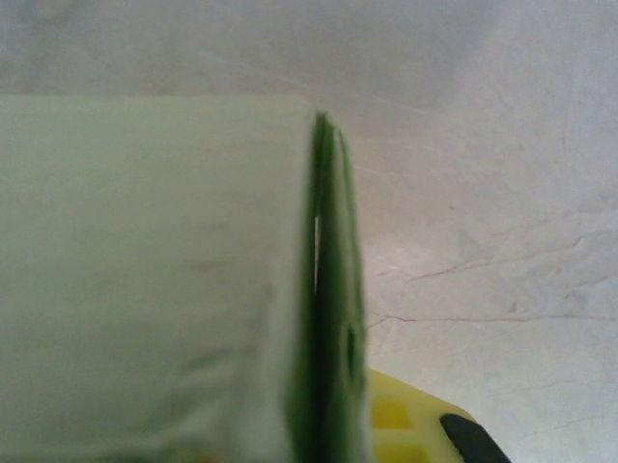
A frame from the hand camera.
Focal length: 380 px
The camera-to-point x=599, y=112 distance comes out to 9.5cm.
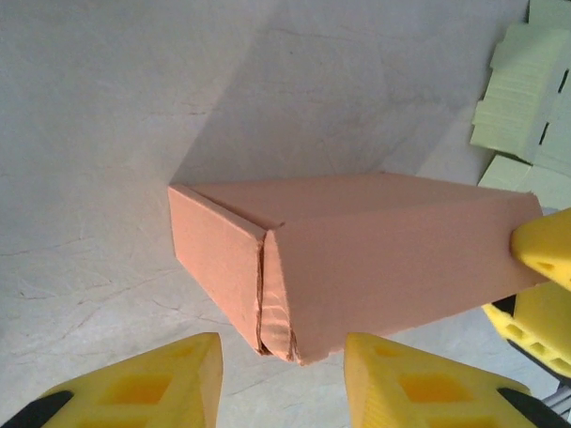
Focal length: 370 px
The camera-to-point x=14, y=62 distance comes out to 14.4cm.
